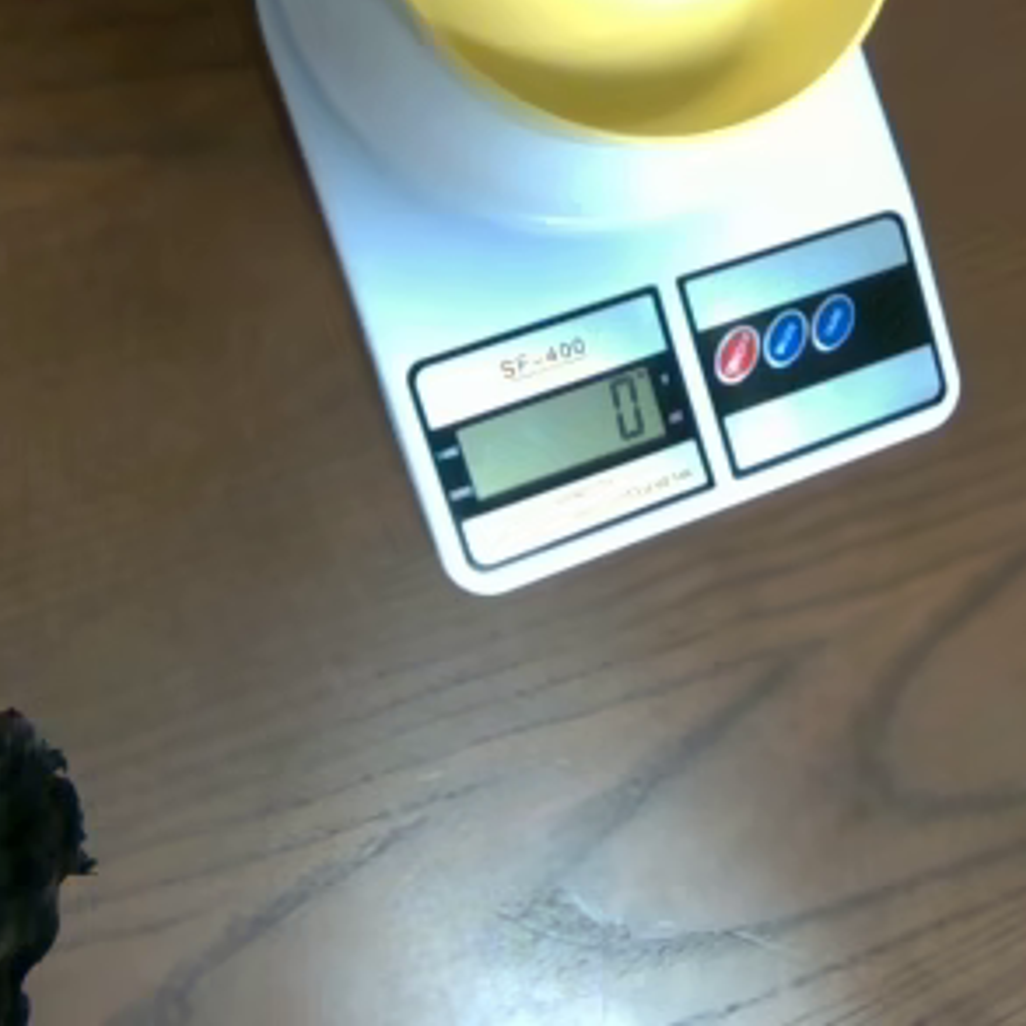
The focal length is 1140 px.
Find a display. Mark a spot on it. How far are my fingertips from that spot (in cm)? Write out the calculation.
Where the fingertips would meet: pixel (600, 799), depth ≈ 9.5 cm
Display: pixel (576, 428), depth ≈ 29.0 cm
Forward = object depth - fingertip depth = 29.0 - 9.5 = 19.5 cm
Right of the fingertips ≈ -0.8 cm
Down from the fingertips ≈ -2.5 cm
Distance = √(forward² + right² + down²) = √(19.5² + (-0.8)² + (-2.5)²) = 19.7 cm
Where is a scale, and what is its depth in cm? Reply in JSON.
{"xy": [653, 320], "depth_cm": 29.5}
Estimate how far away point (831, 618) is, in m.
0.32
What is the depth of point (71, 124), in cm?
28.5
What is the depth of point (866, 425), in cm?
31.2
